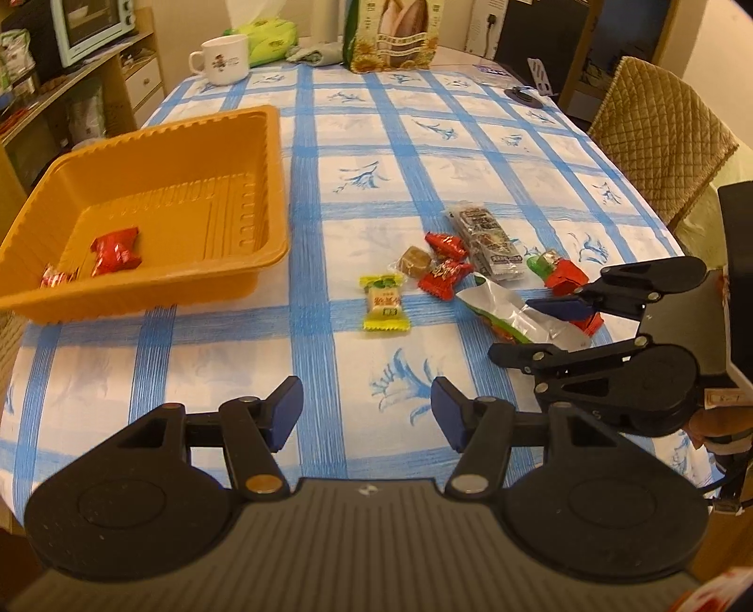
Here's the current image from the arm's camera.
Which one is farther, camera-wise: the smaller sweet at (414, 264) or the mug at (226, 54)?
The farther one is the mug.
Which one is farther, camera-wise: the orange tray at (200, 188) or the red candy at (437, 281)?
The farther one is the orange tray.
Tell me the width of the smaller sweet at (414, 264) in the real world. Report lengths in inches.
Something like 0.9in.
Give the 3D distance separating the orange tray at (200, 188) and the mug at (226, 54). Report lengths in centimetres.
My estimate is 33.2cm.
